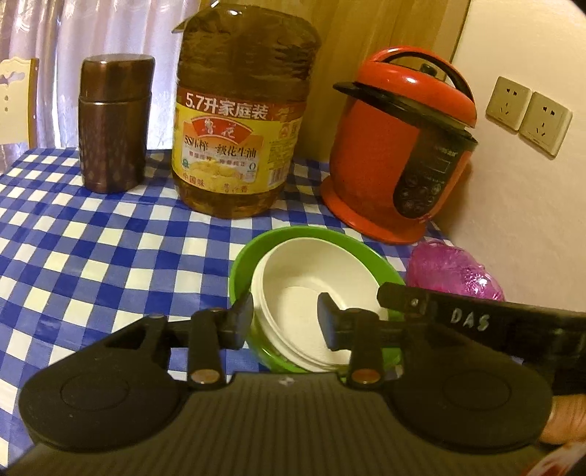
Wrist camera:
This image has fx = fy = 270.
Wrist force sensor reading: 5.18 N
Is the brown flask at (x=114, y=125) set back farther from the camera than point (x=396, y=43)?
nope

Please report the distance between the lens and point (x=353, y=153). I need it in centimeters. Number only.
36.0

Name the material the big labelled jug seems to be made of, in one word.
Plastic

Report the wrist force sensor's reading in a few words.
5.18 N

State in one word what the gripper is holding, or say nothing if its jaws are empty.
Nothing

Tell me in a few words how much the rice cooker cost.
Can't tell from the photo.

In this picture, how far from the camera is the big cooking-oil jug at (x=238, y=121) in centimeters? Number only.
26.8

